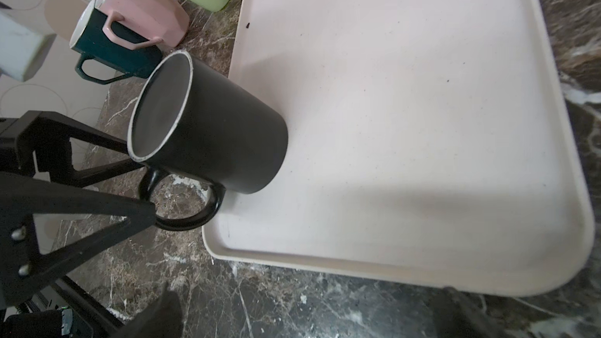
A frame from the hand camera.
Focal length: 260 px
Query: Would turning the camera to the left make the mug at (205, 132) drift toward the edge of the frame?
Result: no
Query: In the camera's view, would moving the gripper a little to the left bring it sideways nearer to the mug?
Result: yes
